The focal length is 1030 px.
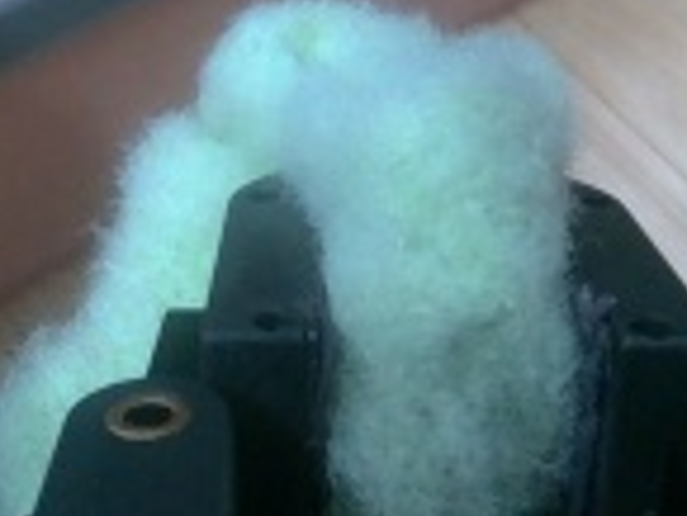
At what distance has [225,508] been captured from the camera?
0.199 ft

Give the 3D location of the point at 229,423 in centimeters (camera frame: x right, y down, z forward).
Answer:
(-0.8, 1.1, 6.9)

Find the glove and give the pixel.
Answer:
(390, 215)

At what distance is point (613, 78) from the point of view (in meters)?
0.279

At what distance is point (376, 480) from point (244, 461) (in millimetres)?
11

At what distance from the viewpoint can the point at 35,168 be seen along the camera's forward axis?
0.765 feet

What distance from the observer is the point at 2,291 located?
26.1 cm

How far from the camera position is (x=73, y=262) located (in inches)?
10.53

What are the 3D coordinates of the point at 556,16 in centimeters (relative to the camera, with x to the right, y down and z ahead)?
(6.1, -6.9, 29.4)

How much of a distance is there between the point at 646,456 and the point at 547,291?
15 mm

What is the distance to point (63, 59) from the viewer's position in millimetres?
214

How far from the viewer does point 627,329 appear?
7.6 centimetres

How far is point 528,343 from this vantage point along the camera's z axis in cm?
8.1

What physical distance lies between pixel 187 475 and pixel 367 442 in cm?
2.1
